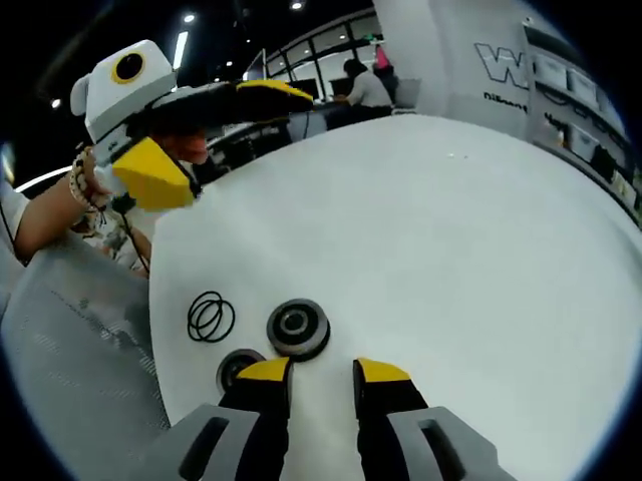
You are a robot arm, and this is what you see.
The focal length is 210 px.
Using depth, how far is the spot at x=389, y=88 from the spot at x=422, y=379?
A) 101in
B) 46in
A) 101in
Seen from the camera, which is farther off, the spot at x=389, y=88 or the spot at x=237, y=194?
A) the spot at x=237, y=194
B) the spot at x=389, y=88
B) the spot at x=389, y=88
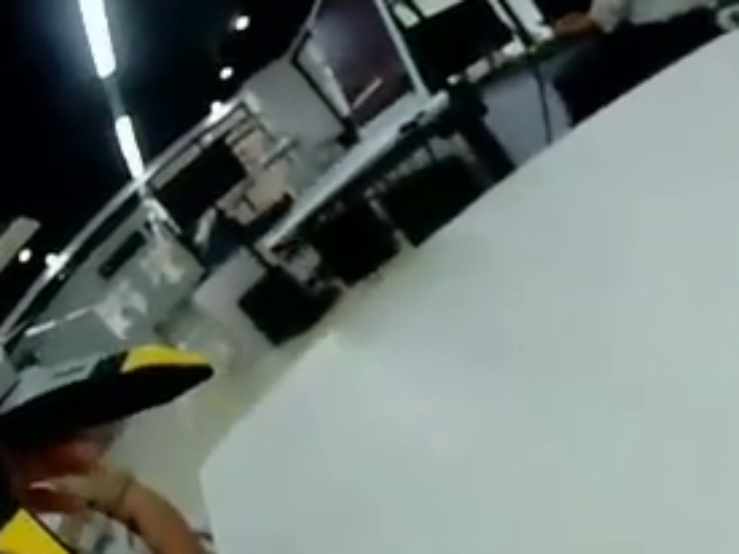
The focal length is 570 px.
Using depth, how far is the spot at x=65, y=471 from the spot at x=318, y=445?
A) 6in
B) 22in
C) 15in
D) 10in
A) 6in
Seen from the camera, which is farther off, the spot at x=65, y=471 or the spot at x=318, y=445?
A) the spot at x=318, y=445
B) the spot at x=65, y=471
A) the spot at x=318, y=445
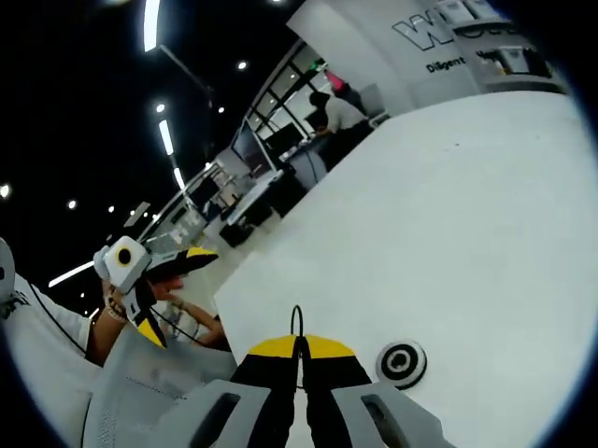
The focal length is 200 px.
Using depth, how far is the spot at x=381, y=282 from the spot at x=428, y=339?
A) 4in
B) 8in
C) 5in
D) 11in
A) 4in
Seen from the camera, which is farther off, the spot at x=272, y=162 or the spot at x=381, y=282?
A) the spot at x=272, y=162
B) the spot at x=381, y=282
A) the spot at x=272, y=162
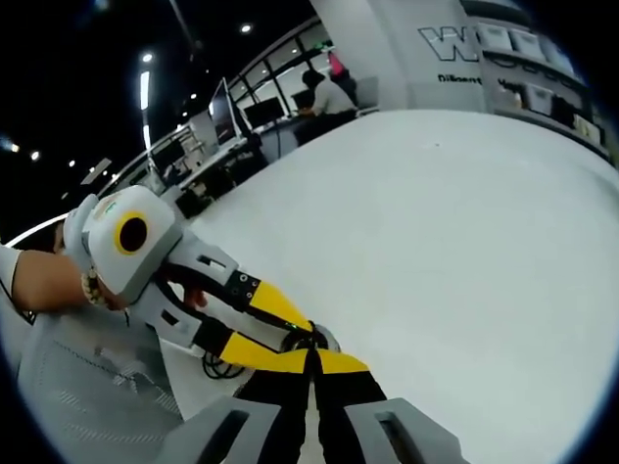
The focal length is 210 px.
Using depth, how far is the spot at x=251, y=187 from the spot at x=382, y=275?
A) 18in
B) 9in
A) 18in
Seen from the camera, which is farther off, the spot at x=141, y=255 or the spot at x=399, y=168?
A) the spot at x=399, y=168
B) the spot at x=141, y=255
A) the spot at x=399, y=168
